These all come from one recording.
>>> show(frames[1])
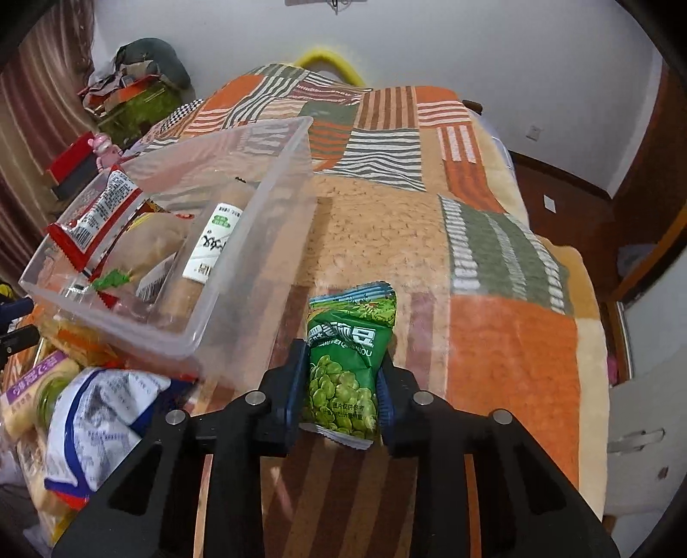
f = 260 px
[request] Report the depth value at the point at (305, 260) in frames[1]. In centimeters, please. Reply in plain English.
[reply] The distance from the camera to the point at (305, 260) in frames[1] comes out to 16.8 centimeters.
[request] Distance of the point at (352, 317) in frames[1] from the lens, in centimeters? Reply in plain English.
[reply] Measured from the camera, the point at (352, 317) in frames[1] is 10.9 centimeters away.
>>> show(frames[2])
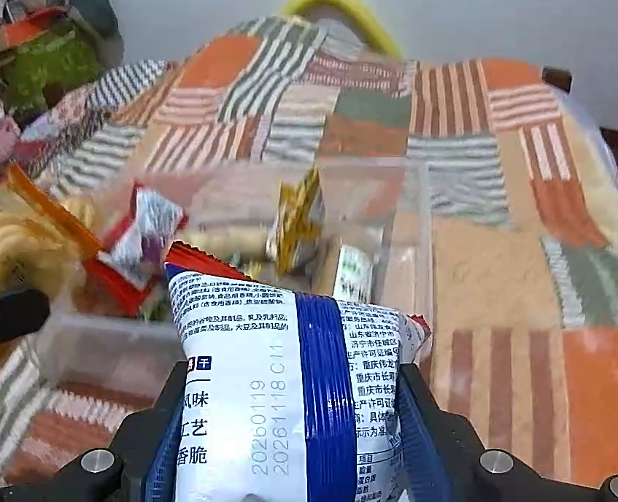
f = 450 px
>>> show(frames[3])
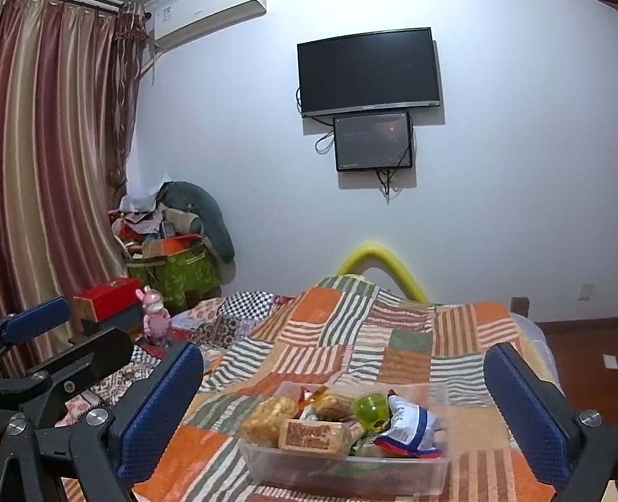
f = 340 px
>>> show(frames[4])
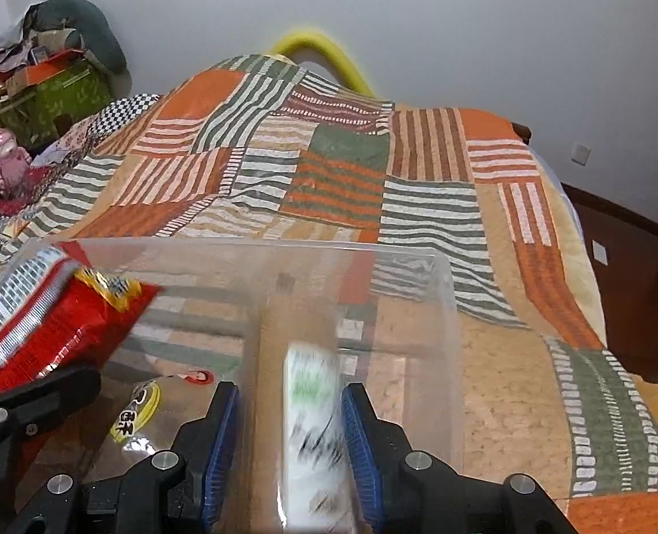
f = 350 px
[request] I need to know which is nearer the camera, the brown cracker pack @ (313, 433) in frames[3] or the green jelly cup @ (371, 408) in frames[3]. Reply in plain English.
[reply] Comparing the brown cracker pack @ (313, 433) in frames[3] and the green jelly cup @ (371, 408) in frames[3], the smaller distance from the camera belongs to the brown cracker pack.
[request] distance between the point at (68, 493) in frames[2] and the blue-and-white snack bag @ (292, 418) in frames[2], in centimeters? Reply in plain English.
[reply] The distance from the point at (68, 493) in frames[2] to the blue-and-white snack bag @ (292, 418) in frames[2] is 4.6 centimeters.
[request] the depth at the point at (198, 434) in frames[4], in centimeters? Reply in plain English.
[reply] The depth of the point at (198, 434) in frames[4] is 7.8 centimeters.
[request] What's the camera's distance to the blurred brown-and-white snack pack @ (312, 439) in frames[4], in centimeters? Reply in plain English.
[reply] Relative to the camera, the blurred brown-and-white snack pack @ (312, 439) in frames[4] sits at a depth of 9.7 centimeters.
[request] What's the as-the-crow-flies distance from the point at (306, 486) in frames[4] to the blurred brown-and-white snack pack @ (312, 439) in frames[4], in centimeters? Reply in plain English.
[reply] A straight line from the point at (306, 486) in frames[4] to the blurred brown-and-white snack pack @ (312, 439) in frames[4] would be 1.5 centimeters long.
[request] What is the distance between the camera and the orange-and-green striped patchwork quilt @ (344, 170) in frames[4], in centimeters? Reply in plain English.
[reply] The depth of the orange-and-green striped patchwork quilt @ (344, 170) in frames[4] is 44.9 centimeters.
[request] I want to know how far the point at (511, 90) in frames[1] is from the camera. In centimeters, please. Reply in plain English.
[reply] The point at (511, 90) in frames[1] has a depth from the camera of 89.7 centimeters.
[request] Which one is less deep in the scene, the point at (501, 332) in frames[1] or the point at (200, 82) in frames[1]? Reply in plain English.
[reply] From the camera's viewpoint, the closer of the point at (501, 332) in frames[1] and the point at (200, 82) in frames[1] is the point at (501, 332) in frames[1].
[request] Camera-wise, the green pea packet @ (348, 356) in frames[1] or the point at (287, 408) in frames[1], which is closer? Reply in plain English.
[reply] Measured from the camera, the closer of the green pea packet @ (348, 356) in frames[1] and the point at (287, 408) in frames[1] is the point at (287, 408) in frames[1].
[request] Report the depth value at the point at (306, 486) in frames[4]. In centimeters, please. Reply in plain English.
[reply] The point at (306, 486) in frames[4] lies at roughly 8.8 centimeters from the camera.
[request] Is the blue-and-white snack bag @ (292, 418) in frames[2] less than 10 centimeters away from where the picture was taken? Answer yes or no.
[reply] Yes
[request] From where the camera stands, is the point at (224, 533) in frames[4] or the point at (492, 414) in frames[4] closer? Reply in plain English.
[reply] Comparing the point at (224, 533) in frames[4] with the point at (492, 414) in frames[4], the nearer to the camera is the point at (224, 533) in frames[4].
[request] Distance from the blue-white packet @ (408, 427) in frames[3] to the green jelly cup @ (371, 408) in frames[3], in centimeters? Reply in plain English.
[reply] The green jelly cup @ (371, 408) in frames[3] and the blue-white packet @ (408, 427) in frames[3] sit about 10.4 centimeters from each other.
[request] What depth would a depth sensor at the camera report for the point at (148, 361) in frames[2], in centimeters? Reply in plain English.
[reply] From where the picture was taken, the point at (148, 361) in frames[2] is about 21.9 centimeters away.
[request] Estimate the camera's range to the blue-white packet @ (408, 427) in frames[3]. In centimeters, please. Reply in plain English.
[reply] Along the camera's viewing axis, the blue-white packet @ (408, 427) in frames[3] is 32.1 centimeters out.
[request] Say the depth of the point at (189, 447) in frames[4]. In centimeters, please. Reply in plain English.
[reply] The distance from the camera to the point at (189, 447) in frames[4] comes out to 7.2 centimeters.
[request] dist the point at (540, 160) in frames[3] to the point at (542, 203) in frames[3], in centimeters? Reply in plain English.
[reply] In the real scene, the point at (540, 160) in frames[3] and the point at (542, 203) in frames[3] are separated by 22.6 centimeters, point to point.
